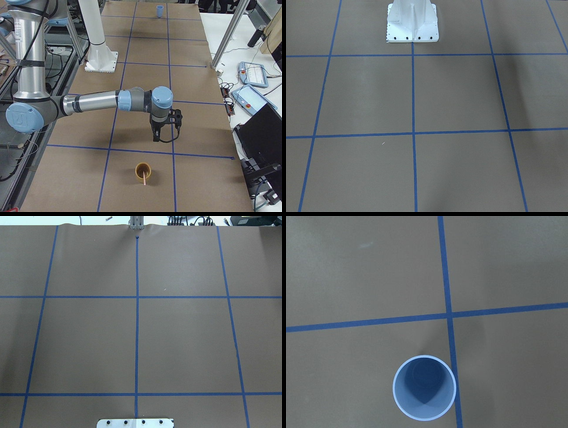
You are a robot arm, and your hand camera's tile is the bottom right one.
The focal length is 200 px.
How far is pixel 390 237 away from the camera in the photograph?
0.38 meters

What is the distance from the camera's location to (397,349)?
36.5cm

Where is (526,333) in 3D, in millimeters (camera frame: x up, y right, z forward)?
(-18, 176, 362)

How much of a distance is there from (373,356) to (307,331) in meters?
0.13

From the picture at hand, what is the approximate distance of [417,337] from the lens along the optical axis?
1.199 ft

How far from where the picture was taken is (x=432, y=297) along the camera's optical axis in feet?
1.21

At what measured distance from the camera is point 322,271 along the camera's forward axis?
377 millimetres

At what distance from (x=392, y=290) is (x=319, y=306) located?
0.14 meters

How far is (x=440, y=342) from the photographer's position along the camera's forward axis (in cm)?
36.4

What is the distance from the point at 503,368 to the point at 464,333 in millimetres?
90

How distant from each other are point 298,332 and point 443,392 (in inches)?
10.98

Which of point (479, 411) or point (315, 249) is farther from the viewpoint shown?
point (315, 249)

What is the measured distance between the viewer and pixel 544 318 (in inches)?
14.31

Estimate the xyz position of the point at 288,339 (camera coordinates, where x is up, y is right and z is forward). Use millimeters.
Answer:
(-29, -250, 369)

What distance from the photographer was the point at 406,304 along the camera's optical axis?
0.37 metres

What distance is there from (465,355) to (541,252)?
23.3 centimetres

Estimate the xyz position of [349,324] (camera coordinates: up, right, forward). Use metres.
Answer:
(-0.002, -0.140, 0.369)

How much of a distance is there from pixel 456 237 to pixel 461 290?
0.322ft

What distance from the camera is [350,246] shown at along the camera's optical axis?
1.243ft
